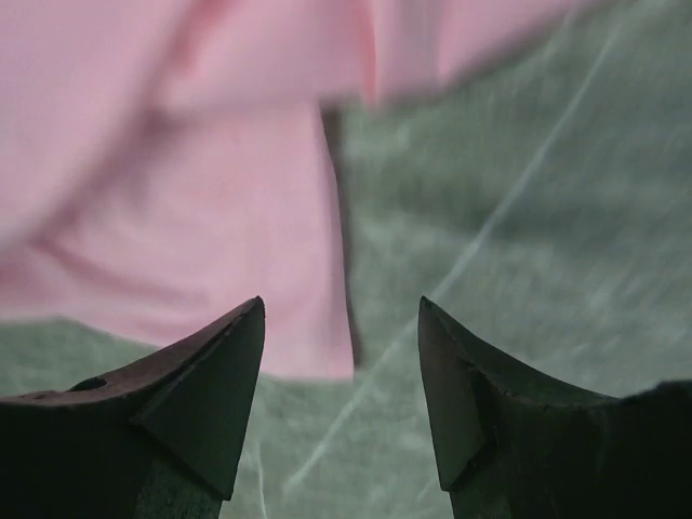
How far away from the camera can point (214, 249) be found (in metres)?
0.22

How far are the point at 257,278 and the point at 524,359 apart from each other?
0.15 meters

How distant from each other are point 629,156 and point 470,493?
16.9 cm

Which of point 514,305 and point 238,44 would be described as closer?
point 238,44

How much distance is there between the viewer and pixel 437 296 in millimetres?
225

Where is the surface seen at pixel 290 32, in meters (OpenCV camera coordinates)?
(-0.028, -0.097, 0.182)

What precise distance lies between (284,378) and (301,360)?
0.02 meters

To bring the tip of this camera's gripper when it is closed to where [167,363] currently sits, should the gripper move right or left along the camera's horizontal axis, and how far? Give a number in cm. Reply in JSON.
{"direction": "left", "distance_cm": 3.4}

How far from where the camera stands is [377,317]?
23.5 cm

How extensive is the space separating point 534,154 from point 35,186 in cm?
26.0

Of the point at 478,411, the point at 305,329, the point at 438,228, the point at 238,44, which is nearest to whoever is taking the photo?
the point at 478,411

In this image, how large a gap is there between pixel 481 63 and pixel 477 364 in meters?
0.14

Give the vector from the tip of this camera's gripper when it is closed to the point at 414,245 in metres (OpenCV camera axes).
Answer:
(0.036, -0.024, 0.066)

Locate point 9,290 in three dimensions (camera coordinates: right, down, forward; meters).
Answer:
(-0.216, 0.020, 0.263)

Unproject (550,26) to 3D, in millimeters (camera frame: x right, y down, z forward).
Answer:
(80, -94, 170)

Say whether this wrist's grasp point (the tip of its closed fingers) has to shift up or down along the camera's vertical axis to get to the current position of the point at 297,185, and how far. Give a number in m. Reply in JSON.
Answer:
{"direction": "up", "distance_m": 0.054}

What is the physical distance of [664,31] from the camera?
0.17m

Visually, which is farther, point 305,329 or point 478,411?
point 305,329

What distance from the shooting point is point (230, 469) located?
0.11 m

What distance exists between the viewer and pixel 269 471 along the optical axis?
0.30 m

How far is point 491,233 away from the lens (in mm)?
207

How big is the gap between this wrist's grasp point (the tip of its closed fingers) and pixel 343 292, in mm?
82

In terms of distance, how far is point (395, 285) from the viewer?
0.23 meters

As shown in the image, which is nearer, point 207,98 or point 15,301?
point 207,98

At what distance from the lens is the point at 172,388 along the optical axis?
75mm

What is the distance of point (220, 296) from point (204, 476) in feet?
0.51

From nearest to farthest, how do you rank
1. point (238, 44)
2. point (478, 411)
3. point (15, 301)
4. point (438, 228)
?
point (478, 411) → point (238, 44) → point (438, 228) → point (15, 301)
